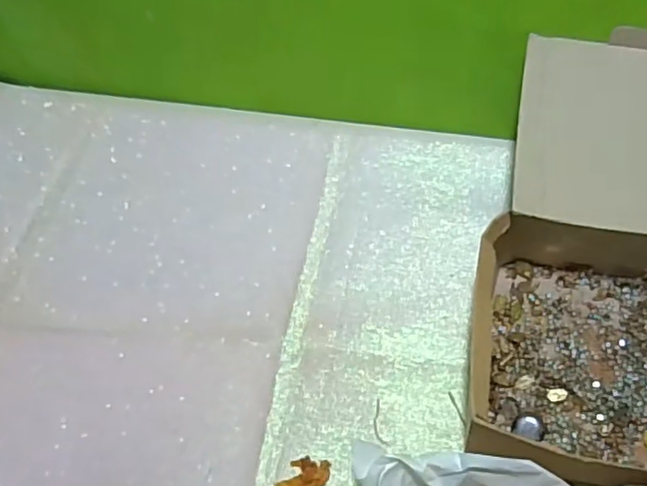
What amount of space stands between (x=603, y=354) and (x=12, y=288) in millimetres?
544

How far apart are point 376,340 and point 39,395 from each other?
0.285m

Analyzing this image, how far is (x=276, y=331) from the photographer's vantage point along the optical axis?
0.597 meters

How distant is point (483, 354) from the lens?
45.2 cm

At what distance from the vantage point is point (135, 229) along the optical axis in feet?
2.231

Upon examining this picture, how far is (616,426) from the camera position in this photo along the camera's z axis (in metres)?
0.489

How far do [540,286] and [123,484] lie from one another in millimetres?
393

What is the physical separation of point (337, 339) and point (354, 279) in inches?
2.48

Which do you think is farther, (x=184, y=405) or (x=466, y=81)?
(x=466, y=81)

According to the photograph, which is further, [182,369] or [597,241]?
[182,369]

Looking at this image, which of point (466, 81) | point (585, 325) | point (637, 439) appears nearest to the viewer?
point (637, 439)

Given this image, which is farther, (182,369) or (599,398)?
(182,369)

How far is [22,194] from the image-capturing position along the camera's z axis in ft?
2.307

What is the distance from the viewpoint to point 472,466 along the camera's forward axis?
16.68 inches

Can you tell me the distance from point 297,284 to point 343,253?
53 millimetres

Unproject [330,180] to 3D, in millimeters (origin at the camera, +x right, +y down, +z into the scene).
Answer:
(14, -64, 679)

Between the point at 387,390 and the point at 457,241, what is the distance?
168mm

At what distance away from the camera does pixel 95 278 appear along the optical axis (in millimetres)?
649

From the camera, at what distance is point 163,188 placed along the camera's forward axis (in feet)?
2.313

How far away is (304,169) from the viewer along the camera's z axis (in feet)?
2.274

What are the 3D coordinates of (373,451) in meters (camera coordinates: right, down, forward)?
(0.037, 0.146, 0.436)

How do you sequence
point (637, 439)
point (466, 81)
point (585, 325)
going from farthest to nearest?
point (466, 81) → point (585, 325) → point (637, 439)

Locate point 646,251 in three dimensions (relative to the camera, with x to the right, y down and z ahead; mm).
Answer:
(295, 8, 530)
